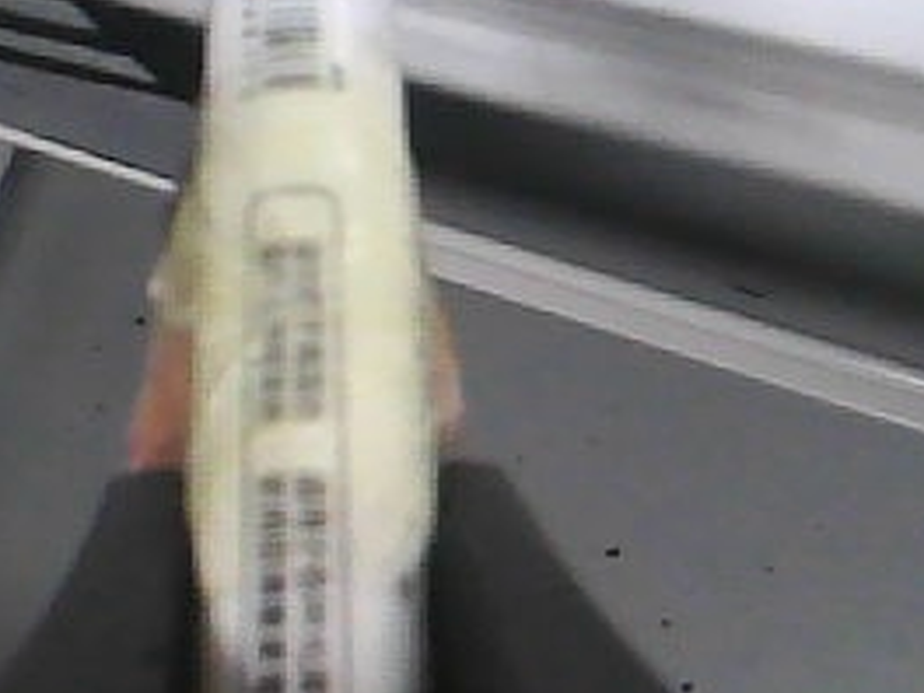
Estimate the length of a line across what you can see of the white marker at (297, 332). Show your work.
Real span: about 1.5 cm
Endpoints: (199, 334), (430, 331)
Span in the image = sqrt((430 - 199)^2 + (334 - 331)^2) = 231 px
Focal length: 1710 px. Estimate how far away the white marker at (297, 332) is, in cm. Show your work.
Distance = focal length * real span / span in the image = 1710 * 1.5 / 231 = 11.1 cm
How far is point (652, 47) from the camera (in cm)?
23.0
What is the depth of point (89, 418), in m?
1.182
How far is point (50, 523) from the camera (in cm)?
117.0
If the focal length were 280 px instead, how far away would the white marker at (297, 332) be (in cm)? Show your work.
Distance = focal length * real span / span in the image = 280 * 1.5 / 231 = 1.8 cm
